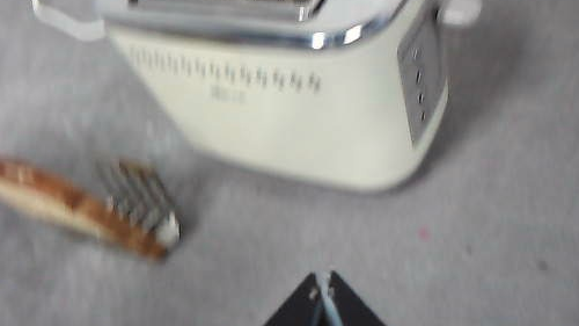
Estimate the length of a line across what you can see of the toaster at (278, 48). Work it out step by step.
Physical size ≈ 25.0 cm
Opposite edges: (117, 46), (443, 51)
Size in the image = √((443 − 117)² + (51 − 46)²) = 326 px
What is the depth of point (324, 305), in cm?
10.9
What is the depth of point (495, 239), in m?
0.404
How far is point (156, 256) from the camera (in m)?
0.473
